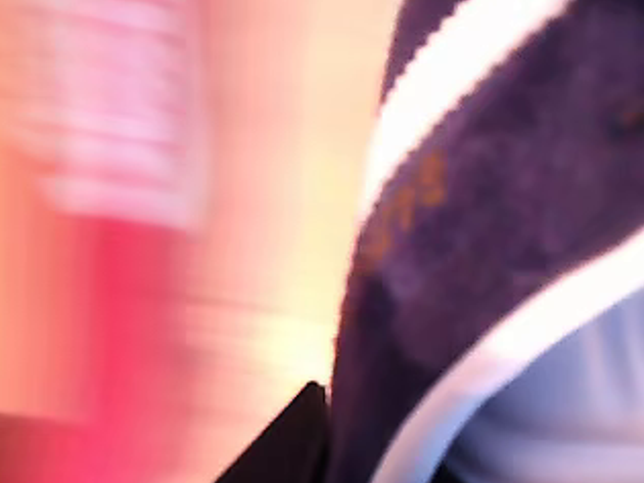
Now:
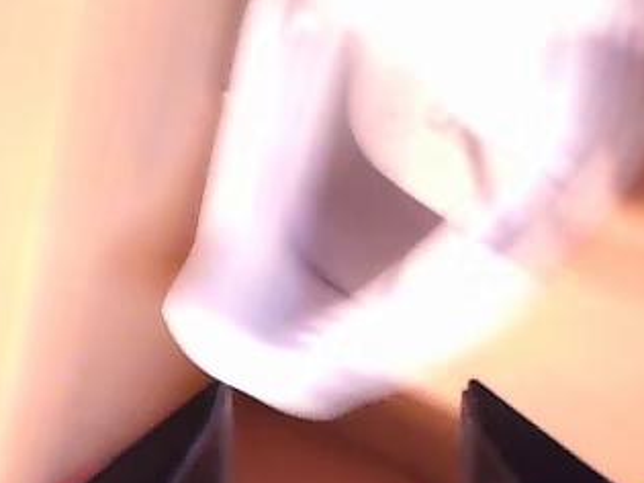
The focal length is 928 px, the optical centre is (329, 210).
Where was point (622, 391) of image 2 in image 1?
out of view
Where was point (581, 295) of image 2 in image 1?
out of view
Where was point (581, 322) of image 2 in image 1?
out of view
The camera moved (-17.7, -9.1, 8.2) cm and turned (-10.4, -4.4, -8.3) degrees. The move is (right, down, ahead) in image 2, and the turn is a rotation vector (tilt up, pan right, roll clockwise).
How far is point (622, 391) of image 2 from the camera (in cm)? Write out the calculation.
Match in image 1: out of view, so can't triangulate
Depth by eye ≈ 26.3 cm
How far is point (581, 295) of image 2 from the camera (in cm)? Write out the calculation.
Match in image 1: out of view, so can't triangulate
Depth by eye ≈ 26.3 cm
